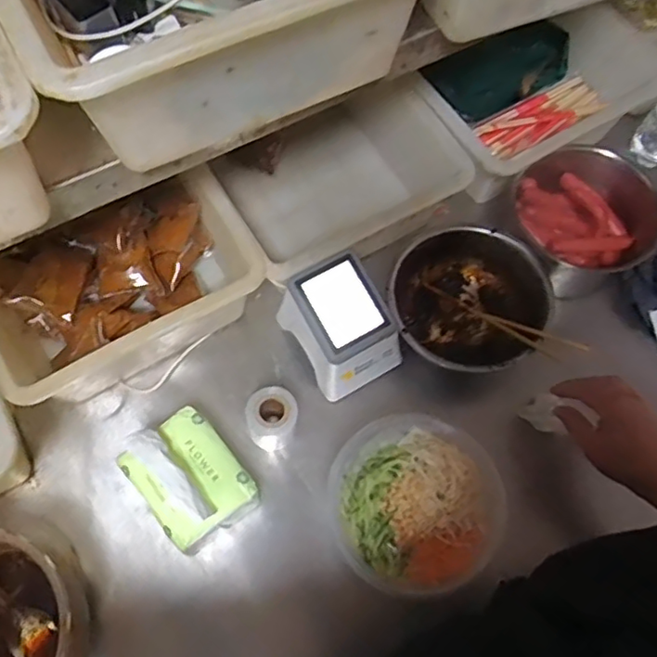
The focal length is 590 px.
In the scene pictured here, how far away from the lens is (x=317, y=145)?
801mm

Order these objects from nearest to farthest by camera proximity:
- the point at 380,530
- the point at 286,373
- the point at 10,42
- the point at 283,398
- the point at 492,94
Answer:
the point at 10,42
the point at 380,530
the point at 283,398
the point at 286,373
the point at 492,94

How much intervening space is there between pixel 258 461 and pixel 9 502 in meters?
0.260

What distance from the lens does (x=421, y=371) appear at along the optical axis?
69.8 cm

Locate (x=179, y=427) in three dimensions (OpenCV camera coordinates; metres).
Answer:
(-0.149, 0.099, 0.597)

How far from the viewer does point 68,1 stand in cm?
41.4

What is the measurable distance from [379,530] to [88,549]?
0.297m

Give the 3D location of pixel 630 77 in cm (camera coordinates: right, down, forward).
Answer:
(39.2, -32.6, 77.1)

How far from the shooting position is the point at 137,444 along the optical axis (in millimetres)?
553

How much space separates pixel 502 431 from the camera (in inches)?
26.27

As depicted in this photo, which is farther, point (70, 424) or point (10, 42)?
point (70, 424)

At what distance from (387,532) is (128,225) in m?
0.436

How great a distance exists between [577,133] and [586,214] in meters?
0.105

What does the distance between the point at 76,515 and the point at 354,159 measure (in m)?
0.550

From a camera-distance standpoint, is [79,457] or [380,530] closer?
[380,530]

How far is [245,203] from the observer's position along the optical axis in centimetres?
79.0

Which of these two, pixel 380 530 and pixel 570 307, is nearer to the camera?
pixel 380 530

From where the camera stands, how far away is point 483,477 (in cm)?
58.0

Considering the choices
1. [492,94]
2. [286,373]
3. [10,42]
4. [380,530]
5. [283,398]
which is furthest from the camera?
[492,94]

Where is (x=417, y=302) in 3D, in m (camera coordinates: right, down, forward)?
(0.110, -0.033, 0.737)

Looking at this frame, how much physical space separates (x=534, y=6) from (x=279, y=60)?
23.6cm

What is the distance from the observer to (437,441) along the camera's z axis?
0.594 meters

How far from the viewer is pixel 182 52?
1.102ft
